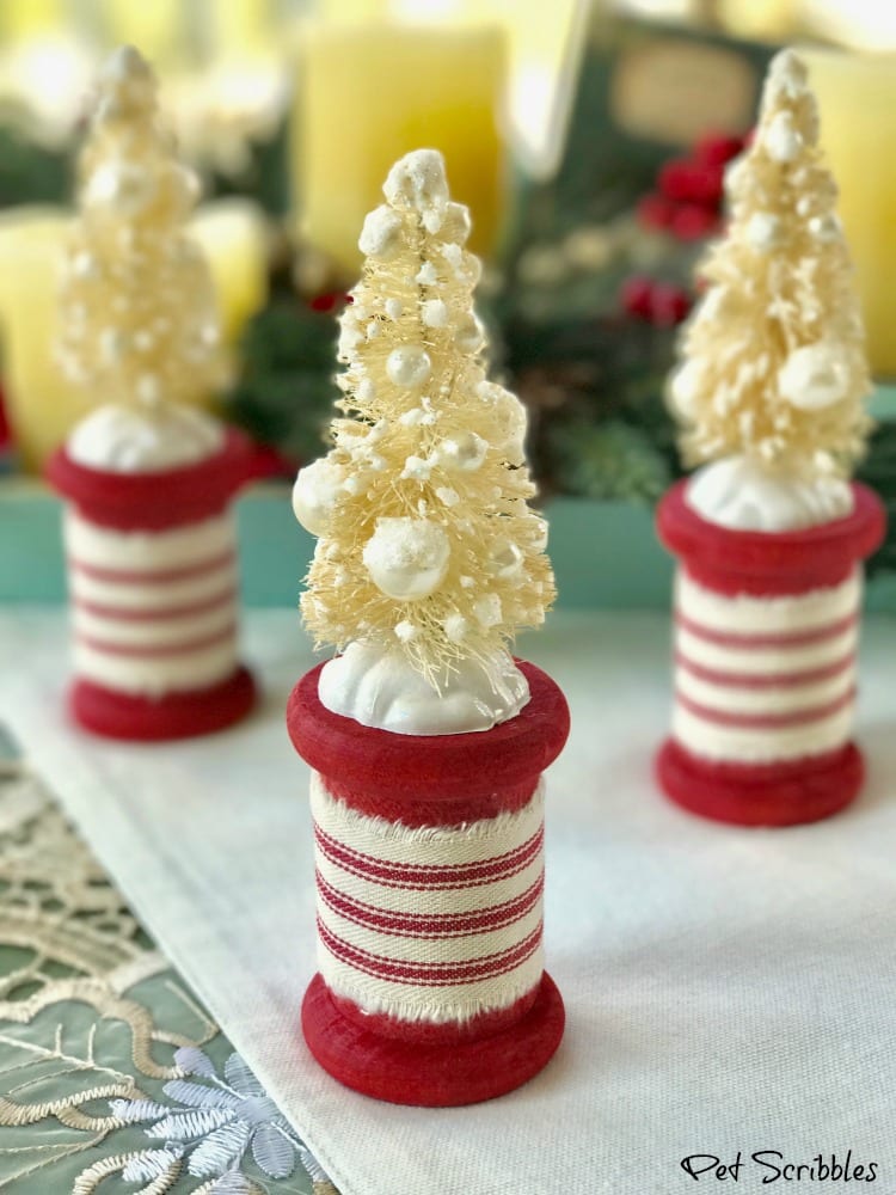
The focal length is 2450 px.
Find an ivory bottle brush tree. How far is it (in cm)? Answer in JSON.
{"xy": [423, 687], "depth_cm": 36.7}
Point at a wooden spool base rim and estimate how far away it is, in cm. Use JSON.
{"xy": [431, 1059], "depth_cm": 37.4}
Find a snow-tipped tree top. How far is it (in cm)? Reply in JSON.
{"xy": [423, 455], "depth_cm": 36.1}
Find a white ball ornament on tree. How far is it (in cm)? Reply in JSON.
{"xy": [407, 557], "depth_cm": 35.5}
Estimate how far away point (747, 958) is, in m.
0.408
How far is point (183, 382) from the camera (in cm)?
48.6
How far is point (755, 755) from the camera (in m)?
0.453
